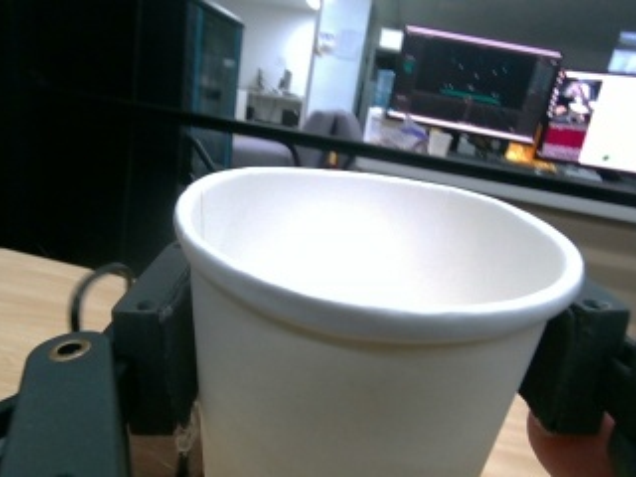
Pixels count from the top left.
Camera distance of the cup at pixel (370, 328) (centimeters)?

The camera is 5.1 cm from the cup at pixel (370, 328).

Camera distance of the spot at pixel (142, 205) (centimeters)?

The camera is 138.2 cm from the spot at pixel (142, 205).

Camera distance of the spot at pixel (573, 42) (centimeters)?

The camera is 326.6 cm from the spot at pixel (573, 42).

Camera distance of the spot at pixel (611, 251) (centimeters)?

The camera is 145.2 cm from the spot at pixel (611, 251).

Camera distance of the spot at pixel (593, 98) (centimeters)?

The camera is 164.7 cm from the spot at pixel (593, 98).

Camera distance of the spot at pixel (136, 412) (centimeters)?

The camera is 7.1 cm from the spot at pixel (136, 412).

